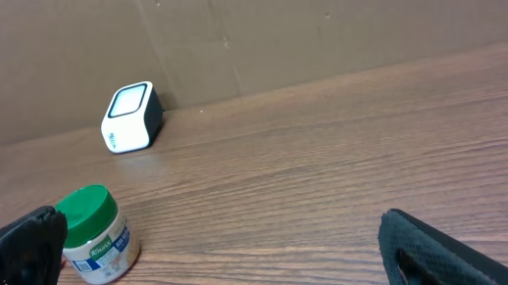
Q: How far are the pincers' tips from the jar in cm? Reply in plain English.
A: Around 26 cm, I'd say.
